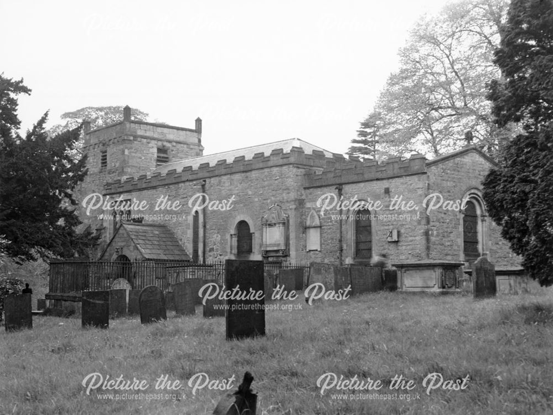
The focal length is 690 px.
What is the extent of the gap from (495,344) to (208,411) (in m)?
3.89

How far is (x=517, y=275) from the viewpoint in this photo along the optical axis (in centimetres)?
1639

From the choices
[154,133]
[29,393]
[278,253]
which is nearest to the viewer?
[29,393]

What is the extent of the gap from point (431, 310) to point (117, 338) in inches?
233

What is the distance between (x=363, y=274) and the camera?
19.3 m

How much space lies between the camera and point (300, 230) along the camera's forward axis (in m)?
25.7

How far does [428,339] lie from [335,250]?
15.2 m

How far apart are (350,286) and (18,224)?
11665 mm

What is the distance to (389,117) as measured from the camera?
3144 centimetres

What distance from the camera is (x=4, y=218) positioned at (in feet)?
75.5

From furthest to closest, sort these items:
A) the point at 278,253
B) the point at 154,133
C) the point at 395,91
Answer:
the point at 154,133 > the point at 395,91 > the point at 278,253

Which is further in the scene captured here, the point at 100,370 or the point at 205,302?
the point at 205,302

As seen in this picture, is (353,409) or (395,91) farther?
(395,91)

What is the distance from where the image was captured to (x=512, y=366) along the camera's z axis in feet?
25.0

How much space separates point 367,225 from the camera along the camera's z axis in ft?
78.4

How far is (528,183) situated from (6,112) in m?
19.3

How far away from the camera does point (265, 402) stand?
23.9 ft

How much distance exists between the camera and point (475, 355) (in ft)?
26.9

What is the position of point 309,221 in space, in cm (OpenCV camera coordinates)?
(123, 53, 2545)

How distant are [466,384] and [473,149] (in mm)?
17685

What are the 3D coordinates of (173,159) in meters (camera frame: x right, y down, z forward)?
(-5.95, -2.75, 39.65)

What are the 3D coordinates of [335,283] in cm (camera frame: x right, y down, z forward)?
(154, 199, 1797)

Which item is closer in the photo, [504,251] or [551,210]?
[551,210]
